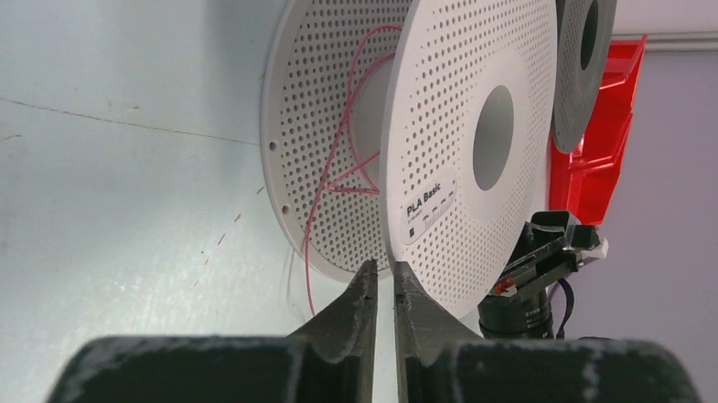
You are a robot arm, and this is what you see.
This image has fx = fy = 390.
Q: Is it false that the white perforated spool at column 477, row 45 is closer to the camera than the grey spool at column 574, row 49? Answer in JSON.
A: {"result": "no"}
Q: To push the grey spool at column 574, row 49 toward the gripper, which side of it should your hand go on, right or left, as seen from the camera? Answer in JSON.
A: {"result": "right"}
Q: Scanning sideways across the image, starting from which edge, right or left, would the white perforated spool at column 477, row 45 turn up sooner? Answer in JSON.
A: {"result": "right"}
